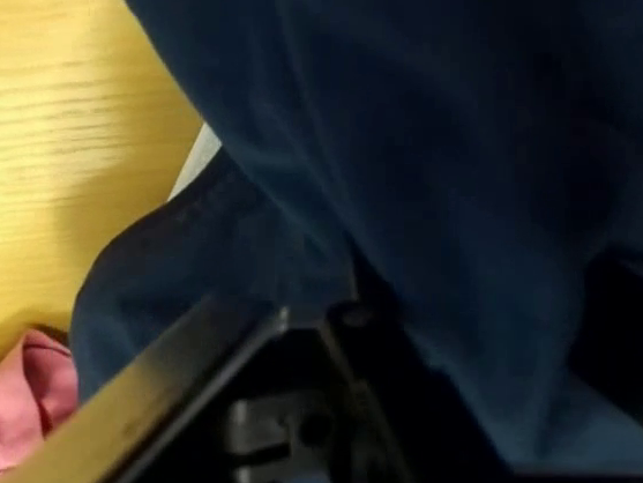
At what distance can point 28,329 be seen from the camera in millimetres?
377

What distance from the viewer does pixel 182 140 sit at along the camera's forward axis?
326 mm

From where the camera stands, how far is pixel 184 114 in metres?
0.32

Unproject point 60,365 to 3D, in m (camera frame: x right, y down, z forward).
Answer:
(-0.116, 0.055, 0.382)

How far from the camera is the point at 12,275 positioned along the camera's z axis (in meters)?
0.36

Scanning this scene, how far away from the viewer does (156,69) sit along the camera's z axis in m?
0.30

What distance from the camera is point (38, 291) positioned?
36.8 centimetres

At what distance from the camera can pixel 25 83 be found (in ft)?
0.99

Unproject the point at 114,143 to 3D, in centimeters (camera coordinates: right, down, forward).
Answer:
(-7.9, -3.7, 32.4)

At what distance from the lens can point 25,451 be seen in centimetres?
37.5

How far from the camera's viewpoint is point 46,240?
1.151 ft
